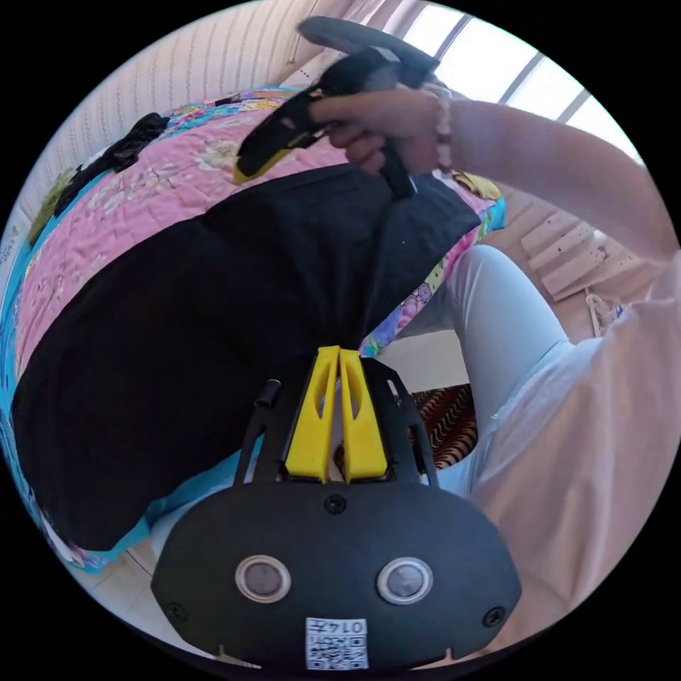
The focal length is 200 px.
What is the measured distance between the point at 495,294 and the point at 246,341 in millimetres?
387

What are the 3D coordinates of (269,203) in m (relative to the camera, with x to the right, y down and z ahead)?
(-0.103, -0.198, 0.221)

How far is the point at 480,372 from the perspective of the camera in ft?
0.87

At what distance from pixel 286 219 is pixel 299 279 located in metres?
0.09

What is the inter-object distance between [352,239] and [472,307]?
24.7 centimetres

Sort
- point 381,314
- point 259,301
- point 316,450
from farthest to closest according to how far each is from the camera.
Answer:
point 381,314, point 259,301, point 316,450

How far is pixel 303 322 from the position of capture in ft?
0.67

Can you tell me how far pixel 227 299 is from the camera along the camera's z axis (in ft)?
0.59

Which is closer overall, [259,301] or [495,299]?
[259,301]

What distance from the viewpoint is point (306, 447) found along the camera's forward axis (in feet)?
0.22

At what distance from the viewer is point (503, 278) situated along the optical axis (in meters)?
0.29

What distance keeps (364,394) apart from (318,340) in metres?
0.13

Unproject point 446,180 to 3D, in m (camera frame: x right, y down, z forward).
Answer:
(0.304, -0.496, 0.421)

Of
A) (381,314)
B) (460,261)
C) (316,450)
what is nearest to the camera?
(316,450)

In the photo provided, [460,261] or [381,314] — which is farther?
[460,261]

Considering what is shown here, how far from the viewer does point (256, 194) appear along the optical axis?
222 mm

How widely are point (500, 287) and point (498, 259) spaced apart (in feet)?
0.32

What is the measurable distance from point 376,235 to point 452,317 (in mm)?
274

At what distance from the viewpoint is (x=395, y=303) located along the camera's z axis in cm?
26.1

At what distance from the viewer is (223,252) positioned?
0.621ft

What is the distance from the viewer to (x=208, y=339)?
0.572ft

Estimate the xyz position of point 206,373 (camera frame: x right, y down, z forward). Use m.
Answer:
(-0.136, 0.025, 0.168)

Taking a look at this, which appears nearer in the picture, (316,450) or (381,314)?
(316,450)
